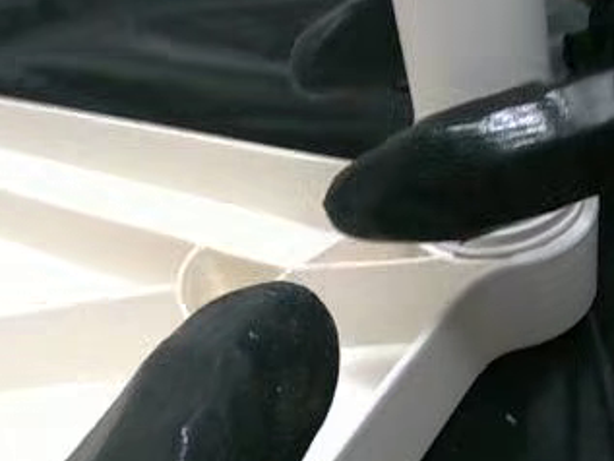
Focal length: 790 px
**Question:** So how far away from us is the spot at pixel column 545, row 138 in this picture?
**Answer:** roughly 156 millimetres

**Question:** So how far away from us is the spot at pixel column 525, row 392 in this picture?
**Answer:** roughly 217 millimetres

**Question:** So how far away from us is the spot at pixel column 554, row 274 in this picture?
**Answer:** roughly 211 millimetres

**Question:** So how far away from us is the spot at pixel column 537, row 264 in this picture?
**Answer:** roughly 206 millimetres

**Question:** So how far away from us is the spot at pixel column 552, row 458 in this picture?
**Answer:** roughly 199 millimetres

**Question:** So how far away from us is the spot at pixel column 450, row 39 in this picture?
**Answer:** roughly 185 millimetres

